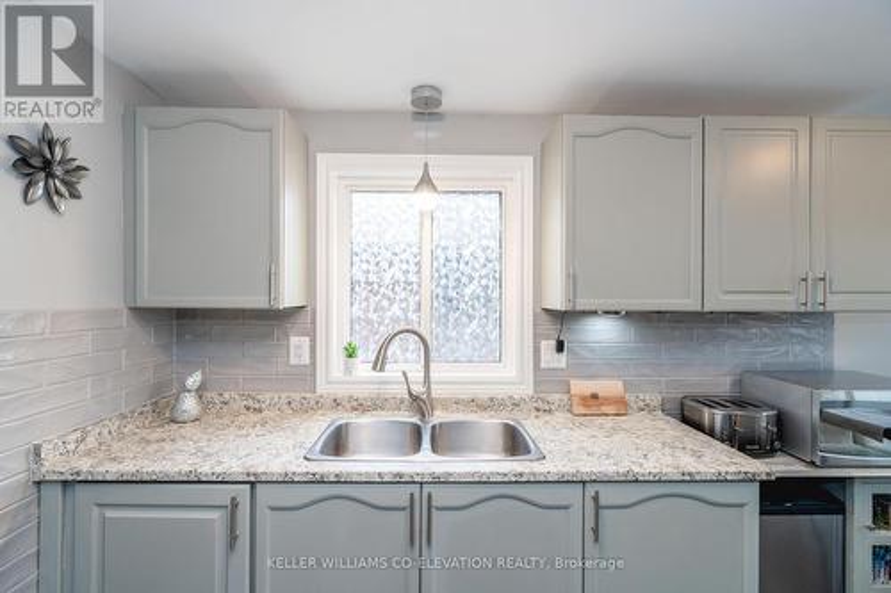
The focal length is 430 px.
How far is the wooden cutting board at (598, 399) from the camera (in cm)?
192.1
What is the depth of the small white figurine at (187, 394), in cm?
176.3
